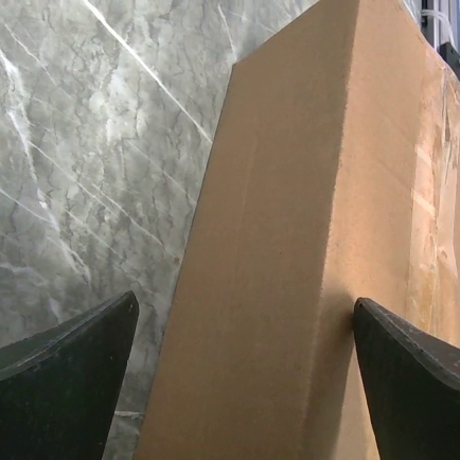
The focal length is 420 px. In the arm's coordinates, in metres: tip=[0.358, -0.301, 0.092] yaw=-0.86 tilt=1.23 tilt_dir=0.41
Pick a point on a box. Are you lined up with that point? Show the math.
Box: at (351, 186)
Spot straight below the gripper: (146, 319)
Gap right in the image ≈ 0.032 m
Gap up in the image ≈ 0.048 m
Image right, in the arm's axes = (cos(yaw), sin(yaw)) = (cos(-0.86), sin(-0.86)) = (0.652, -0.758)
Image up, in the arm's axes = (-sin(yaw), cos(yaw)) = (0.758, 0.652)
Move = gap right × image right + gap up × image up = 0.032 × (0.652, -0.758) + 0.048 × (0.758, 0.652) = (0.057, 0.007) m
Goal = tip + move = (0.358, -0.301) + (0.057, 0.007) = (0.415, -0.294) m
Length of the move = √(0.057² + 0.007²) = 0.057 m
Lined up (within 0.02 m)? 0.057 ≥ 0.02, so no
